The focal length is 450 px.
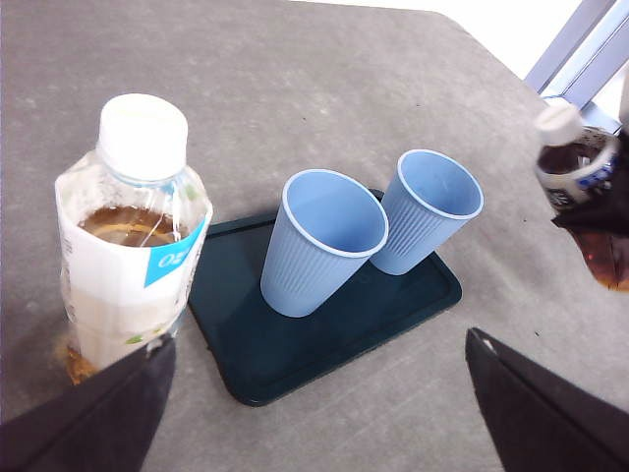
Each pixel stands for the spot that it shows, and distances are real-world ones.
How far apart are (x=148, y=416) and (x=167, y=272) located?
97 millimetres

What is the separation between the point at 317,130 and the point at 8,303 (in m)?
0.382

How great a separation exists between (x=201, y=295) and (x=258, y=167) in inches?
7.01

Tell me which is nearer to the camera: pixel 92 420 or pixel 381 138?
pixel 92 420

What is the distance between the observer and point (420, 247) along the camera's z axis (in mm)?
412

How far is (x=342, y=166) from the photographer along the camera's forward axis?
0.542 metres

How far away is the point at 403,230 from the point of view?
0.398 m

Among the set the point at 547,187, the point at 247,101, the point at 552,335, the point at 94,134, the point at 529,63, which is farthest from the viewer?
the point at 529,63

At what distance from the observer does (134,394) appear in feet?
0.327

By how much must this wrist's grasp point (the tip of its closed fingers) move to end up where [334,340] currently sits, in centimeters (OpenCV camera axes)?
(1.0, 5.9, 25.8)

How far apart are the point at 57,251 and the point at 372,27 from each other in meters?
0.701

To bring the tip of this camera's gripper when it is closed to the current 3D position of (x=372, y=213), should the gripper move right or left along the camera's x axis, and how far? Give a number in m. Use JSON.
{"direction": "right", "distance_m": 0.039}

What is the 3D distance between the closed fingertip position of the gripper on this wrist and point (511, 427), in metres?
0.049

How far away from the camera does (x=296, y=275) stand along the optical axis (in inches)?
12.96

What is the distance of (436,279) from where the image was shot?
47.3 centimetres

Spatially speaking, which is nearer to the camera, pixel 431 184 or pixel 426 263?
pixel 431 184

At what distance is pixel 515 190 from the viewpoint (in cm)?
65.3

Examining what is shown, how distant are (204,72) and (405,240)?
34.2cm

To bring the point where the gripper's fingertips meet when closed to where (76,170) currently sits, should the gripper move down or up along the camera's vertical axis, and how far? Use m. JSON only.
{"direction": "up", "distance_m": 0.057}

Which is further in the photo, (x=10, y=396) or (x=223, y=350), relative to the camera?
(x=223, y=350)

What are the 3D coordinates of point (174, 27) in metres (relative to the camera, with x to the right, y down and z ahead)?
(-0.196, -0.280, 0.598)

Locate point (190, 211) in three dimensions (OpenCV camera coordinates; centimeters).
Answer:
(-5.7, -1.1, 19.2)

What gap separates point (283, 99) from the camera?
585 millimetres

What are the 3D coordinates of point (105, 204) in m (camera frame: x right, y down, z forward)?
(-0.085, -0.013, 0.176)

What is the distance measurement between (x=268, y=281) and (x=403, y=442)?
164 mm

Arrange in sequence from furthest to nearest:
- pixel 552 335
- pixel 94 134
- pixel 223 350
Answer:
pixel 552 335 → pixel 94 134 → pixel 223 350

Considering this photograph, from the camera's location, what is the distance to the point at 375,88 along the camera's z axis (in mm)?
694
